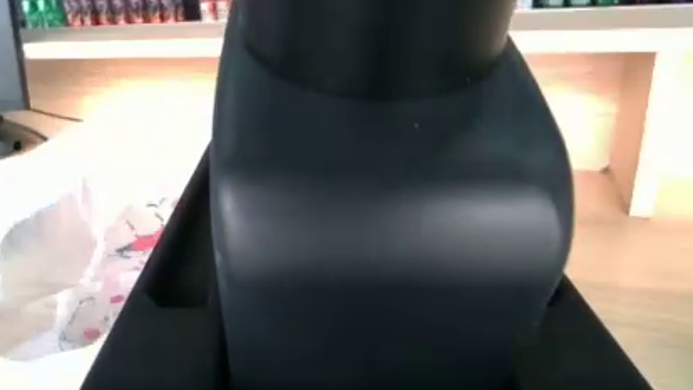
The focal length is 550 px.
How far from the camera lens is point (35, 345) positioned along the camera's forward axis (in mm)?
409

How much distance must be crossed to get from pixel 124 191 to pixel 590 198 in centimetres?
46.7

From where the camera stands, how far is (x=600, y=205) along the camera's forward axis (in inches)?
22.33

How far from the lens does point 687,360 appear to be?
15.18 inches

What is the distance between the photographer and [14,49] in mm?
629

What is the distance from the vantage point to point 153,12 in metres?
1.925

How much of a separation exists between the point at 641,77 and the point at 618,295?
209 millimetres

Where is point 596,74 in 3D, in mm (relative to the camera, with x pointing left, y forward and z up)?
(-257, 589, 126)

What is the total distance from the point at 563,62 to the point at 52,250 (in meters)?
0.532

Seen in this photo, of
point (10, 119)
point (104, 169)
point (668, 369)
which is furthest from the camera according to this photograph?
point (10, 119)

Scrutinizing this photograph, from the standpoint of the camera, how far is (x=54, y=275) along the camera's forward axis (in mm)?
454

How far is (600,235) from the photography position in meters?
0.523

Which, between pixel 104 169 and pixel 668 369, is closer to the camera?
pixel 668 369

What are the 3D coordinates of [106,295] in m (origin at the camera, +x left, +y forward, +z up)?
(0.211, 0.468, -0.088)

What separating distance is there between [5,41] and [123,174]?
0.290 meters

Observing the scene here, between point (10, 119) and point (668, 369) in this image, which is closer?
point (668, 369)

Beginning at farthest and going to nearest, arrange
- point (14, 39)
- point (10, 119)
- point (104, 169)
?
point (10, 119) → point (14, 39) → point (104, 169)

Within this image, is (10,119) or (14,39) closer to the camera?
(14,39)

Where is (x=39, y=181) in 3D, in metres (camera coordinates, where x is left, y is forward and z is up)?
(0.256, 0.435, 0.011)

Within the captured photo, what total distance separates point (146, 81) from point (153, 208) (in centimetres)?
26.1

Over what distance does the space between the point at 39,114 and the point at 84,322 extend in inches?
20.11

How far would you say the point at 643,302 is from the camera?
0.439m

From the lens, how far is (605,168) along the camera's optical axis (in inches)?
24.84
